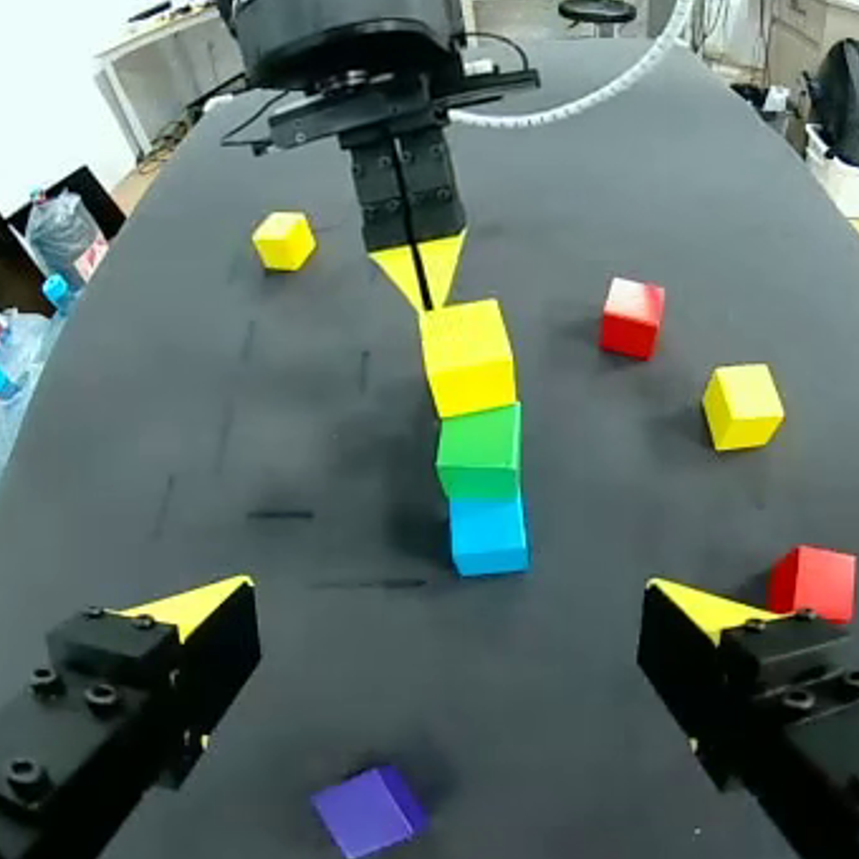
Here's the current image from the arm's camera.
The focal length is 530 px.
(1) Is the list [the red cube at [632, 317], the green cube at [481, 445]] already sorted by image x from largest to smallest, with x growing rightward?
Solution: yes
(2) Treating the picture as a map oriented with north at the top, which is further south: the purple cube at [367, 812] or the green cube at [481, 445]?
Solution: the purple cube
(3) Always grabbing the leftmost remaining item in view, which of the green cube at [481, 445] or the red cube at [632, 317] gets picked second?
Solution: the red cube
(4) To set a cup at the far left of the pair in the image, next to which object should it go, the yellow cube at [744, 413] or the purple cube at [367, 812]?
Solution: the purple cube
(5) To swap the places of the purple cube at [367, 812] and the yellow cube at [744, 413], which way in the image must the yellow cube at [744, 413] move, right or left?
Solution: left
